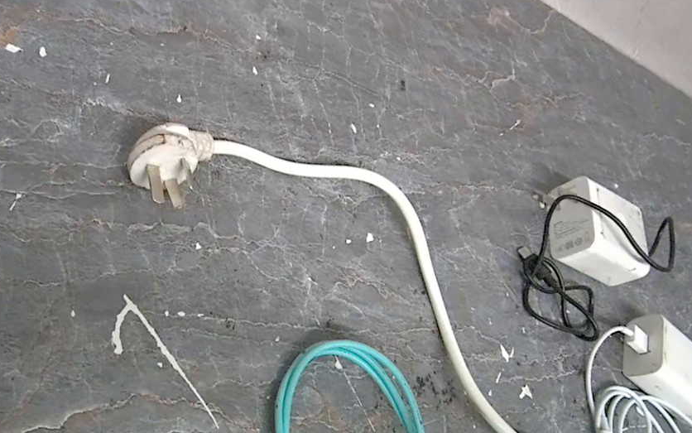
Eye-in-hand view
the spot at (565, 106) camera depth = 53.6 cm.
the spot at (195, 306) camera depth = 25.4 cm.
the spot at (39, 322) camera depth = 20.6 cm.
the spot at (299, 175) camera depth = 32.4 cm.
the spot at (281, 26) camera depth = 36.2 cm.
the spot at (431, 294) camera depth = 35.1 cm.
